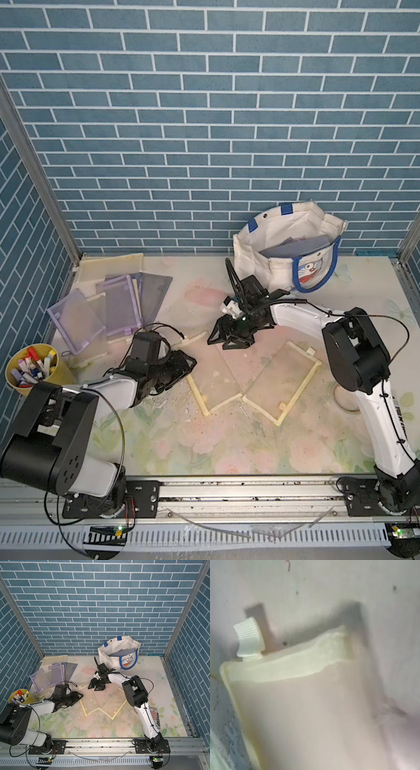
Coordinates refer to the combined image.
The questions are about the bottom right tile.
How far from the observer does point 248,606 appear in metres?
0.147

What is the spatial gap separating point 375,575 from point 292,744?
94 mm

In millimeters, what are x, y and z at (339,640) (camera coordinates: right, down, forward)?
(9, -8, 99)

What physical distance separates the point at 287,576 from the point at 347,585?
3.3 centimetres

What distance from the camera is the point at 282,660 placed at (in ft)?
0.418

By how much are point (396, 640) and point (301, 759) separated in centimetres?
8.5

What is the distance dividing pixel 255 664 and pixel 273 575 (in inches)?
1.78

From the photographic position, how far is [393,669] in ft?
0.281

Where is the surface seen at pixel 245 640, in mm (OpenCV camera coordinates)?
(-36, -12, 156)

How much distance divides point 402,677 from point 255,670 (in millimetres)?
89

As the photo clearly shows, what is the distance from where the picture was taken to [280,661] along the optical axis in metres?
0.128

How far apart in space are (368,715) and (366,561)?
0.159 ft

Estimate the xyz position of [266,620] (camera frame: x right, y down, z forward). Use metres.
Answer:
(-0.022, -0.019, 0.137)

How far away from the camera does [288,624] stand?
0.406 feet

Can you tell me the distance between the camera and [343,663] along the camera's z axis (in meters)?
0.101

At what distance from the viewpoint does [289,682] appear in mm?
130

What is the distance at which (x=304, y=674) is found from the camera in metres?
0.119

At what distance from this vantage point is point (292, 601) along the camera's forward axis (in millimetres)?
117
